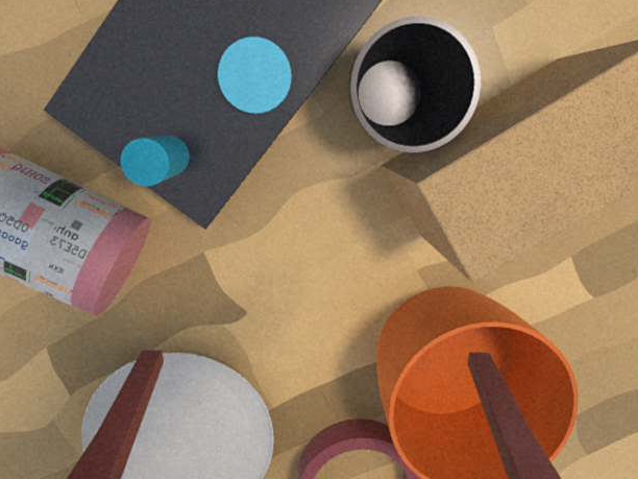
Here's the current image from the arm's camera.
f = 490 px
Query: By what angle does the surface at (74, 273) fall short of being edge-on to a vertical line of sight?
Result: About 86°
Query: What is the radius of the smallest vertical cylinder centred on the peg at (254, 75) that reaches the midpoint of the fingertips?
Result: About 0.105 m
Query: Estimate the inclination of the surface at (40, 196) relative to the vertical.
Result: About 39°
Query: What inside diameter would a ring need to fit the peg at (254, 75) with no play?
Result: About 0.043 m
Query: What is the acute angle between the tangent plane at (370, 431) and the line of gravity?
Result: About 0°
